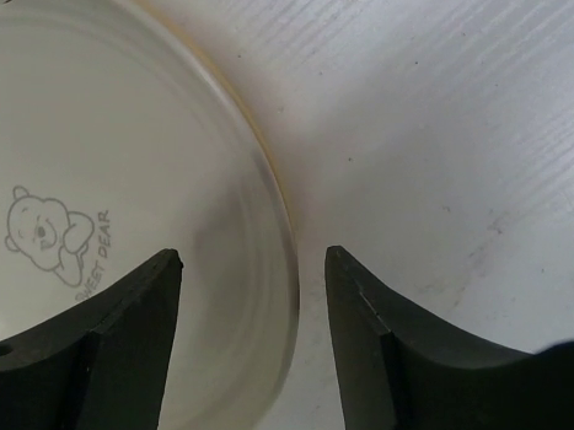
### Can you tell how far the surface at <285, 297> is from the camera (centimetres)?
about 16.9 cm

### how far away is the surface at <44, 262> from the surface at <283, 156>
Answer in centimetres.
about 10.3 cm

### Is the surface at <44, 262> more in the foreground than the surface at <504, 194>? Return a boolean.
false

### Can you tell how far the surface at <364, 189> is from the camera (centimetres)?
about 16.9 cm

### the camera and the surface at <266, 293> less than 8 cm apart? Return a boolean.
false

